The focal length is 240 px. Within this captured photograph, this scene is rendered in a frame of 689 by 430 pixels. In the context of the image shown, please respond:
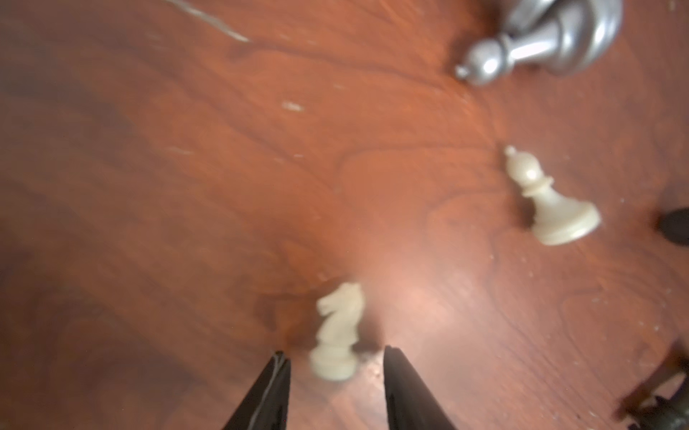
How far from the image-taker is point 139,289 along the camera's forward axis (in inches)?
3.82

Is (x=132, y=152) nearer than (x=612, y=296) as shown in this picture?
Yes

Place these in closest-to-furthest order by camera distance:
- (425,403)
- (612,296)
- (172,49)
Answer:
1. (425,403)
2. (172,49)
3. (612,296)

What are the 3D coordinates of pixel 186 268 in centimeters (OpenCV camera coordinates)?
(-6.2, 1.9, 9.7)

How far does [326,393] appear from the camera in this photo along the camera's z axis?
0.108 metres

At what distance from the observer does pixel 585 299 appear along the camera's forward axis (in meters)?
0.112

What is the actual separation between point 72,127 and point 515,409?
22.1 centimetres

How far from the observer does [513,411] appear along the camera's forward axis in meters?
0.117

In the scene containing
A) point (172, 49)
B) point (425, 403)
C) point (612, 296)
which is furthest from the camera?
point (612, 296)

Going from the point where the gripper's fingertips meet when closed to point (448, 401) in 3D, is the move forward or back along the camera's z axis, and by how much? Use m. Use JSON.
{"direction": "forward", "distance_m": 0.018}

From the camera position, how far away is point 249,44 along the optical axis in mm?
88

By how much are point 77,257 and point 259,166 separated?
79 mm

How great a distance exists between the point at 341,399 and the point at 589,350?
0.121m

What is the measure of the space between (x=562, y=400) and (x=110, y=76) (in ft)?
0.774

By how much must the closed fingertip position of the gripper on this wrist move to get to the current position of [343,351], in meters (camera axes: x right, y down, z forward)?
(0.001, 0.001, 0.005)

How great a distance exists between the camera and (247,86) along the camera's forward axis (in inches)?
3.54

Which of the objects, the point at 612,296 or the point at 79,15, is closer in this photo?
the point at 79,15

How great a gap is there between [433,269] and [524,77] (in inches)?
3.20

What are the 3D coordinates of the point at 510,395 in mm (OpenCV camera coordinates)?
(82, 80, 116)

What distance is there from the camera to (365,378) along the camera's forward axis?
0.356 feet

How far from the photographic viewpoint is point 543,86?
9.7 cm

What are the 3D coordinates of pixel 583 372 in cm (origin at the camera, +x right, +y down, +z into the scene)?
(11.9, 7.0, 11.7)

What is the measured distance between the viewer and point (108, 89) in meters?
0.087

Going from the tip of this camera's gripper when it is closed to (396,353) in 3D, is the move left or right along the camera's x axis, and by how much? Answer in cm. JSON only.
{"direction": "right", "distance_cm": 2.0}

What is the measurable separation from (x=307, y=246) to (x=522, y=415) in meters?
0.132

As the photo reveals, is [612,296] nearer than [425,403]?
No

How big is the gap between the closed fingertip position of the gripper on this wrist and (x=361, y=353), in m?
0.016
